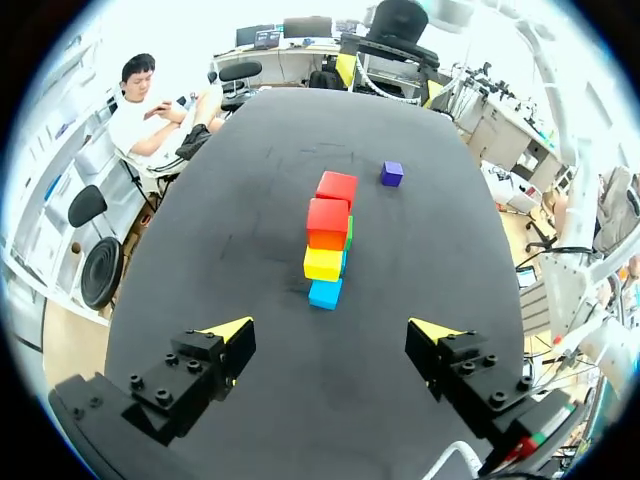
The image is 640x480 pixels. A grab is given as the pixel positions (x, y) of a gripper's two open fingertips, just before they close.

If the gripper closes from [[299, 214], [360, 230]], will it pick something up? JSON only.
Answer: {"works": true}

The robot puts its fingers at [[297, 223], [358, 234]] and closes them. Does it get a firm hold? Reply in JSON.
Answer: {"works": true}

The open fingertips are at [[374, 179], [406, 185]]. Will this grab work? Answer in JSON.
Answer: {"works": true}

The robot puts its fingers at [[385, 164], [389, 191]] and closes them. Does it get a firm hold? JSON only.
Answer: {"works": true}

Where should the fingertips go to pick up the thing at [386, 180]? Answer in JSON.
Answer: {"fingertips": [[375, 175], [403, 180]]}

